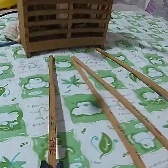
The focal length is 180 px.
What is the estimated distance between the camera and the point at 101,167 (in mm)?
142

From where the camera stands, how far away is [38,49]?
0.272m

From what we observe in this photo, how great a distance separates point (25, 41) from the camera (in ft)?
0.833

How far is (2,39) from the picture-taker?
12.19 inches

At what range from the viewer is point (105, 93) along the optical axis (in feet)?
0.731

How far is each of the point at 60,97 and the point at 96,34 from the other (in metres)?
0.157

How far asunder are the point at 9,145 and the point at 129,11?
1.980 ft

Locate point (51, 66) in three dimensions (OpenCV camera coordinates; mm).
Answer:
(-45, -25, 248)

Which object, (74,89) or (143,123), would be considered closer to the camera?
(143,123)

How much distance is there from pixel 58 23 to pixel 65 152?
191mm

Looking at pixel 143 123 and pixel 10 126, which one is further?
pixel 143 123

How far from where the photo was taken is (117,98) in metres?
0.218

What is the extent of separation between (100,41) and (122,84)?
10.6 cm

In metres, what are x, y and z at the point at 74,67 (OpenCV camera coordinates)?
(-0.013, -0.023, 0.258)

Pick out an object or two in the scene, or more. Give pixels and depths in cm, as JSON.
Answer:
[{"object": "chopstick", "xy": [51, 110], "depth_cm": 17.5}, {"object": "wooden utensil holder", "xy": [66, 17], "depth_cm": 26.3}]

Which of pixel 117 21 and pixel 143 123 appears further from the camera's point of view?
pixel 117 21

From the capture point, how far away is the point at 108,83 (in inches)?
9.51

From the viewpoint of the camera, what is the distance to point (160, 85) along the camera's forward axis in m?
0.260
